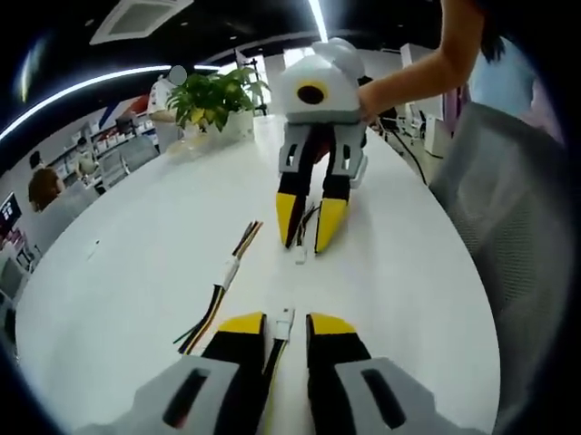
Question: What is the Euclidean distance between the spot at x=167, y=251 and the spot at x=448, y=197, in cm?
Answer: 38.8 cm

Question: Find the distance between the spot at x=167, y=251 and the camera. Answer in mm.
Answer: 202 mm

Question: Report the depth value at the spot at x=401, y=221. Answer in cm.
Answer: 19.2 cm

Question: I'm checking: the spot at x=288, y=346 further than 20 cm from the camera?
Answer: nope

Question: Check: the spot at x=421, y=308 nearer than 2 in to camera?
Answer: nope

